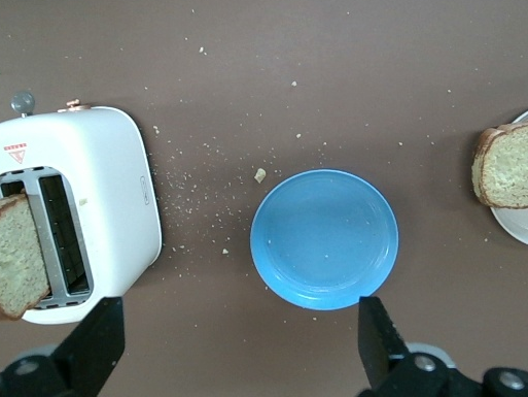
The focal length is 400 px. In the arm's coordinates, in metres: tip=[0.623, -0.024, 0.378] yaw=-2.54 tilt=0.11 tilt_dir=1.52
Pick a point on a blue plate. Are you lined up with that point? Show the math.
Blue plate: at (324, 239)
Where the gripper would land: (279, 150)
Offset right in the picture ≈ 0.061 m
Offset up in the picture ≈ -0.125 m
Picture right, in the arm's axes = (cos(yaw), sin(yaw)) = (cos(-2.54), sin(-2.54)) = (-0.824, -0.566)
Picture up, in the arm's axes = (-sin(yaw), cos(yaw)) = (0.566, -0.824)
Move = offset right · picture right + offset up · picture up = 0.061 · (-0.824, -0.566) + (-0.125) · (0.566, -0.824) = (-0.121, 0.068) m
New position = tip + move = (0.623, -0.024) + (-0.121, 0.068) = (0.502, 0.044) m
Length of the move = √((-0.121)² + 0.068²) = 0.139 m
Lined up (within 0.02 m)? 0.139 ≥ 0.02, so no
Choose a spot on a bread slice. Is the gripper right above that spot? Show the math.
Bread slice: at (2, 263)
Where the gripper would land: (279, 150)
Offset right in the picture ≈ -0.245 m
Offset up in the picture ≈ -0.066 m
Picture right, in the arm's axes = (cos(yaw), sin(yaw)) = (cos(-2.54), sin(-2.54)) = (-0.824, -0.566)
Picture up, in the arm's axes = (-sin(yaw), cos(yaw)) = (0.566, -0.824)
Move = offset right · picture right + offset up · picture up = -0.245 · (-0.824, -0.566) + (-0.066) · (0.566, -0.824) = (0.165, 0.193) m
New position = tip + move = (0.623, -0.024) + (0.165, 0.193) = (0.788, 0.169) m
Length of the move = √(0.165² + 0.193²) = 0.254 m
Lined up (within 0.02 m)? 0.254 ≥ 0.02, so no
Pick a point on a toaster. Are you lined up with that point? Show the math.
Toaster: at (77, 160)
Where the gripper would land: (279, 150)
Offset right in the picture ≈ -0.194 m
Offset up in the picture ≈ 0.020 m (measured in the arm's xy plane; from this camera angle, the point appears below the landing spot)
Picture right, in the arm's axes = (cos(yaw), sin(yaw)) = (cos(-2.54), sin(-2.54)) = (-0.824, -0.566)
Picture up, in the arm's axes = (-sin(yaw), cos(yaw)) = (0.566, -0.824)
Move = offset right · picture right + offset up · picture up = -0.194 · (-0.824, -0.566) + 0.020 · (0.566, -0.824) = (0.171, 0.093) m
New position = tip + move = (0.623, -0.024) + (0.171, 0.093) = (0.794, 0.069) m
Length of the move = √(0.171² + 0.093²) = 0.195 m
Lined up (within 0.02 m)? 0.195 ≥ 0.02, so no
